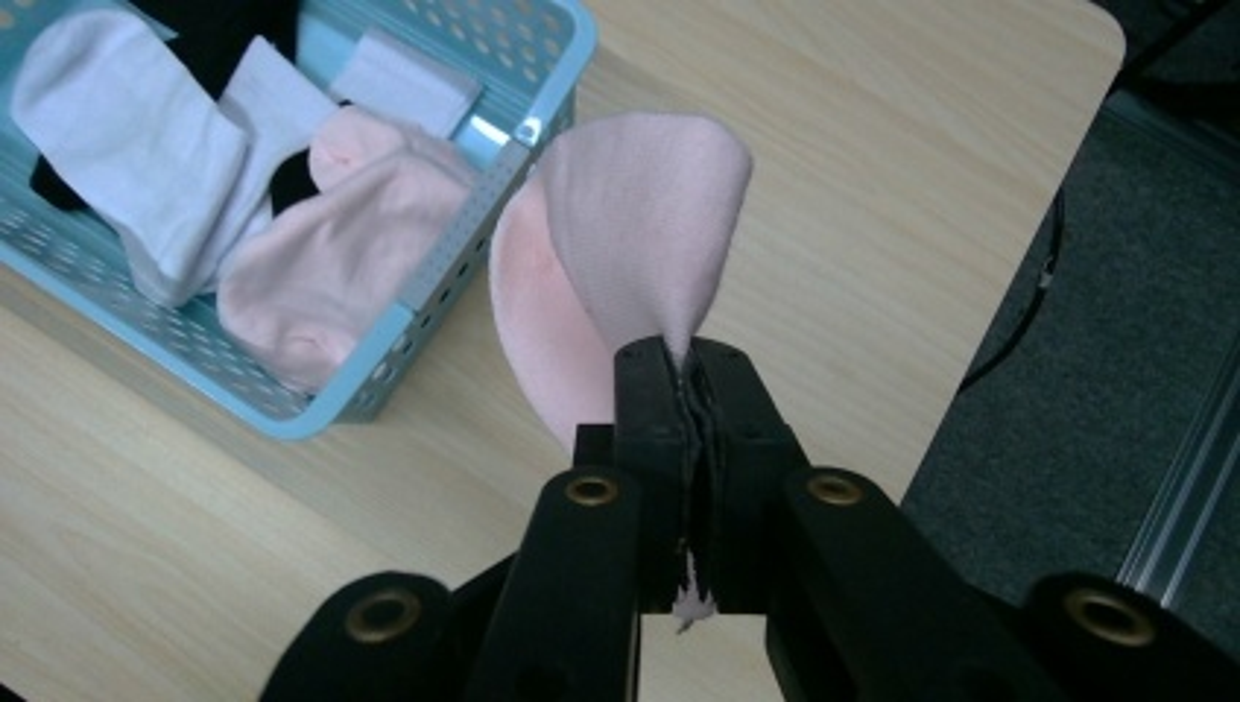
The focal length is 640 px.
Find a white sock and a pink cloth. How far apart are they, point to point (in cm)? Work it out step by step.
White sock: pixel (135, 138), depth ≈ 31.5 cm
Pink cloth: pixel (311, 279), depth ≈ 27.4 cm
Gap across the image ≈ 13.2 cm
Depth gap = 31.5 − 27.4 = 4.1 cm
Straight-line distance = √(gap across the image² + depth gap²) = √(13.2² + 4.1²) = 13.8 cm
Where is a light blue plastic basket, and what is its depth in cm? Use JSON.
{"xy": [519, 42], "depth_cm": 30.5}
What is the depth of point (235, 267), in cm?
25.8
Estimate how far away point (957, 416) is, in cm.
99.5
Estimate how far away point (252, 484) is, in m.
0.306
